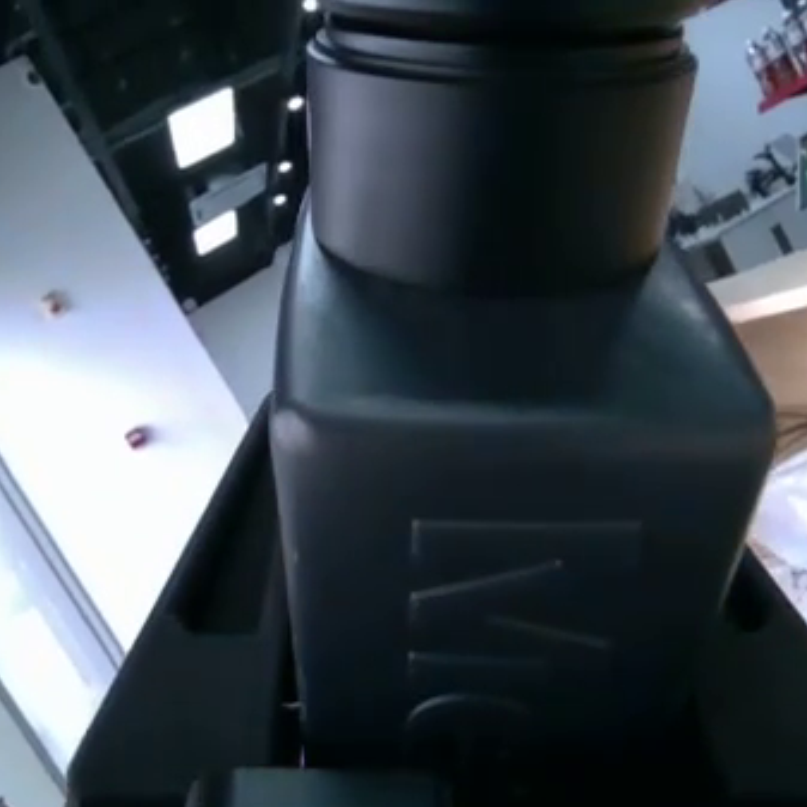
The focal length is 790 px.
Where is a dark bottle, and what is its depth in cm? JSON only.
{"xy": [506, 587], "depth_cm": 6.3}
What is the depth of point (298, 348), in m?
0.06
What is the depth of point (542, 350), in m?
0.06
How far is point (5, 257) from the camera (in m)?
3.14
